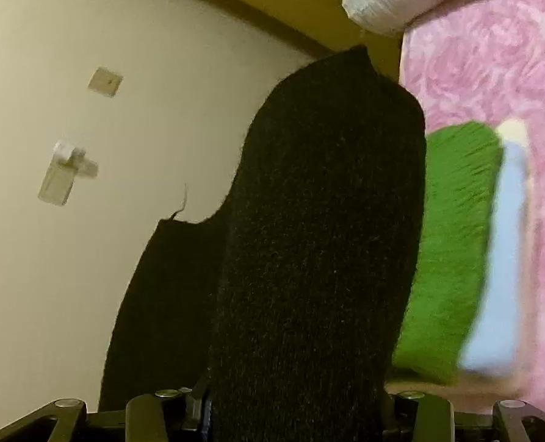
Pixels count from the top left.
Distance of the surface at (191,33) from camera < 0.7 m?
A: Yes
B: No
B

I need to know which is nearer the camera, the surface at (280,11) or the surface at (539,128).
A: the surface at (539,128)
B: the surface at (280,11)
A

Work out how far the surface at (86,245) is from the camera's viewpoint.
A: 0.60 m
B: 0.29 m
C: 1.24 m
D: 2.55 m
C

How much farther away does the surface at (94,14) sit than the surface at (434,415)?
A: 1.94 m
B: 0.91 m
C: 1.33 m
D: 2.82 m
C

